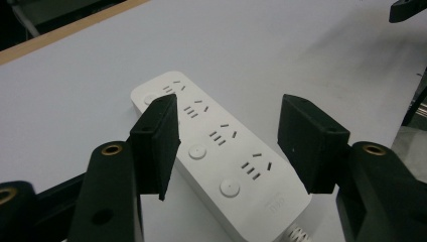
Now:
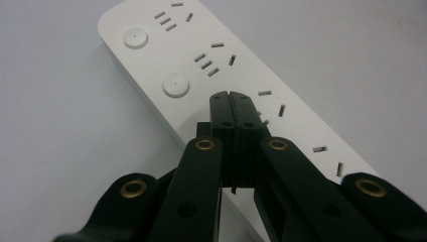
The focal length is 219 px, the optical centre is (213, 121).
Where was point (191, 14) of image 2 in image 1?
[184, 86]
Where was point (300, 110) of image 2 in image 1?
[245, 134]
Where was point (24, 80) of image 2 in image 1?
[83, 128]
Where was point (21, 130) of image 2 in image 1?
[77, 156]
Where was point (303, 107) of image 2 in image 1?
[247, 132]
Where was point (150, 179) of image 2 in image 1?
on the gripper
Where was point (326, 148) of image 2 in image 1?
[261, 154]
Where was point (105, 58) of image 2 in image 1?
[132, 115]
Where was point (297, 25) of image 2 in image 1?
[257, 91]
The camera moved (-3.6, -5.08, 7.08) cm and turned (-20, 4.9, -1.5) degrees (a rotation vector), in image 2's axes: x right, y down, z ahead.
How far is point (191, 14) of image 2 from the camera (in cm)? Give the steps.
In image 1: (184, 86)
Lens distortion: small
Corrected for the turn = (184, 86) rotated by (20, -4.9, 1.5) degrees = (161, -3)
Disparity in x = 161 - 191 = -30 px
Pixels from centre = 161 - 213 = -52 px
Depth = (focal length · move right - pixels from centre · move ahead) / disparity = (219 · (-3.6) - (-52) · 7.08) / (-30) = (-788.4 - (-368.16)) / (-30) = -420.24 / (-30) = 14.0 cm
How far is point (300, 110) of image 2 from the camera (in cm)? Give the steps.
In image 1: (245, 134)
Lens distortion: small
Corrected for the turn = (245, 134) rotated by (20, -4.9, 1.5) degrees = (227, 57)
Disparity in x = 227 - 300 = -73 px
Pixels from centre = 227 - 213 = 14 px
Depth = (focal length · move right - pixels from centre · move ahead) / disparity = (219 · (-3.6) - 14 · 7.08) / (-73) = (-788.4 - 99.12) / (-73) = -887.52 / (-73) = 12.2 cm
